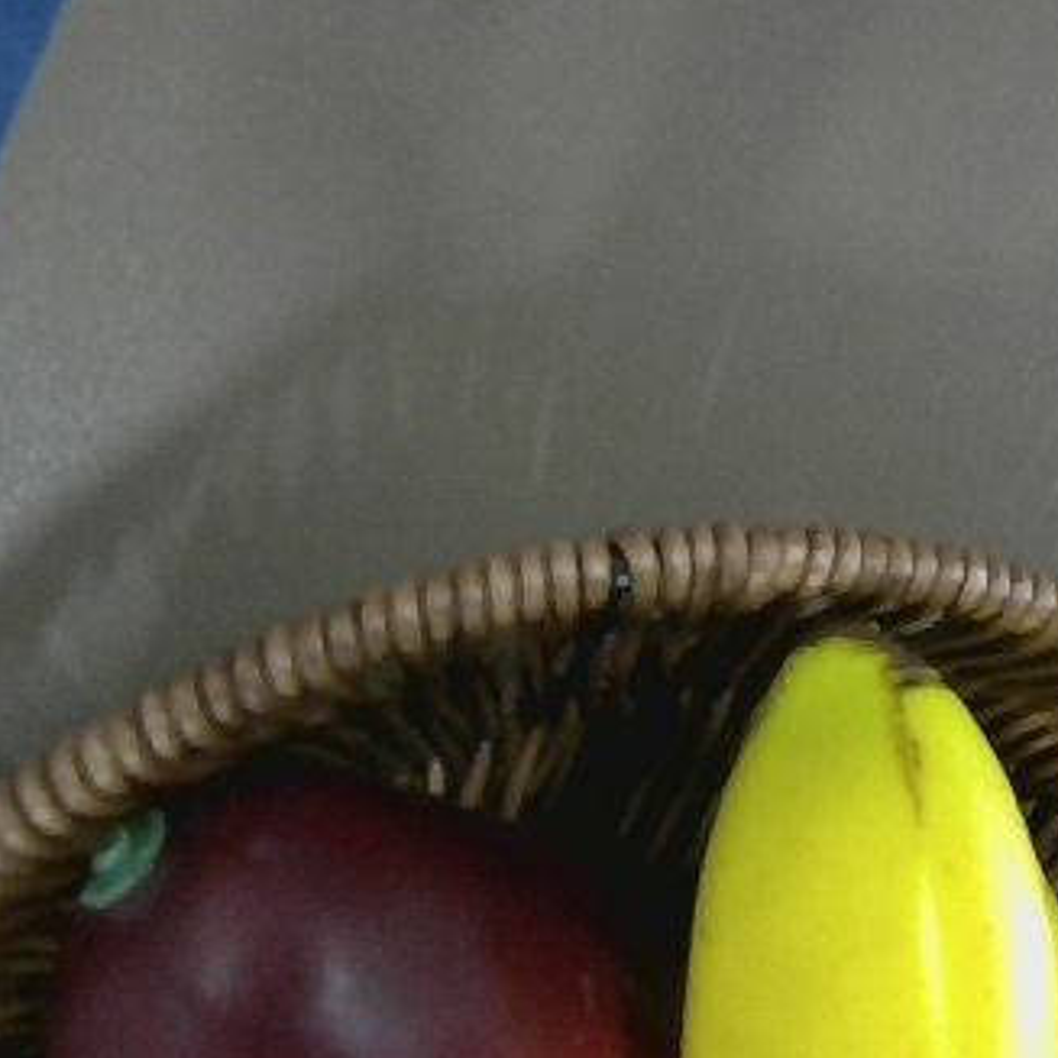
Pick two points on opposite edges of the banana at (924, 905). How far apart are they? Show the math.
True size ≈ 3.7 cm
Edges: (697, 905), (1053, 905)
Size in the image = 1053 - 697 = 356 px
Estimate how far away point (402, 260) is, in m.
0.183
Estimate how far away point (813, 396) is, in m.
0.206
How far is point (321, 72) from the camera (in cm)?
17.2
